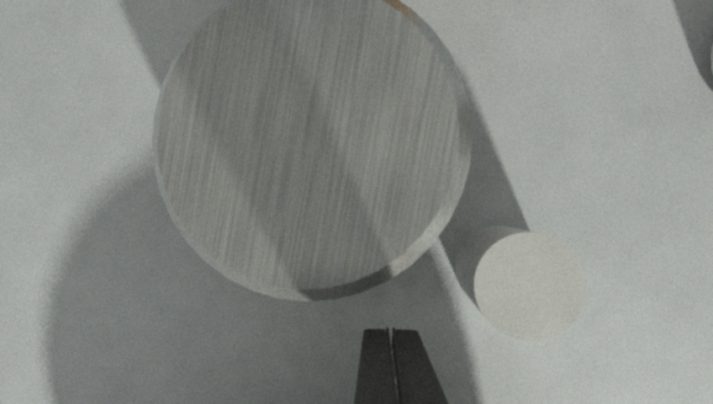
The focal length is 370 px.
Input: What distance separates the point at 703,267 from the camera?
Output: 11.5 centimetres
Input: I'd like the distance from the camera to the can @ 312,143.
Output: 9.1 centimetres
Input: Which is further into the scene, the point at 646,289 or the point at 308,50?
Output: the point at 646,289
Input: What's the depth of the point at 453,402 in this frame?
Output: 12.2 centimetres
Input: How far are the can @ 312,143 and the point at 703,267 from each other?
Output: 12.7 centimetres
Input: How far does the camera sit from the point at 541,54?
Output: 12.0 centimetres
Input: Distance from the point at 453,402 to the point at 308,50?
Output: 11.8 centimetres
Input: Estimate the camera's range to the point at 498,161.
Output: 12.1 centimetres
